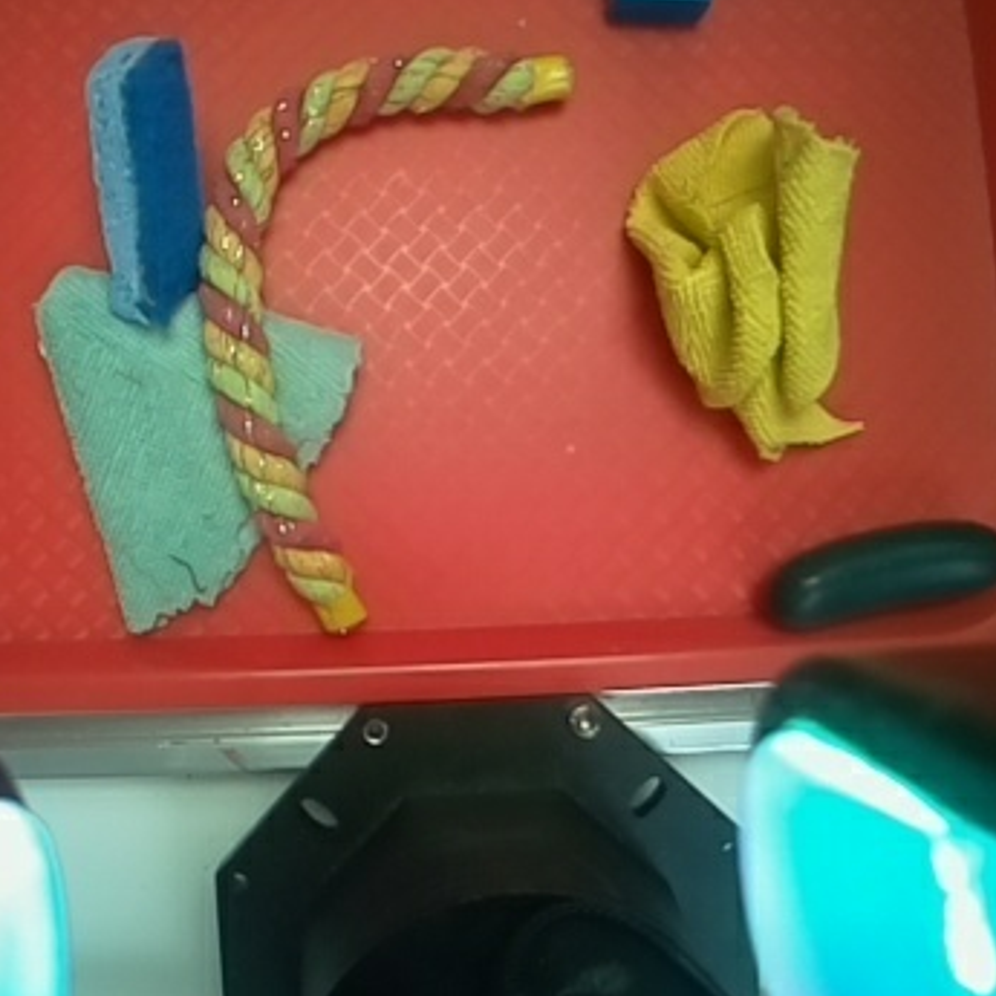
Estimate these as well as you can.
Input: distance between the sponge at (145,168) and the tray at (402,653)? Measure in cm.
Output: approximately 15.1 cm
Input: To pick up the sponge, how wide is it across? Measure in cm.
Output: approximately 2.9 cm
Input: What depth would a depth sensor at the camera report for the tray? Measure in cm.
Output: approximately 27.2 cm
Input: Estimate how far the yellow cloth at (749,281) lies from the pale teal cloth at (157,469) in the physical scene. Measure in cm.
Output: approximately 17.0 cm
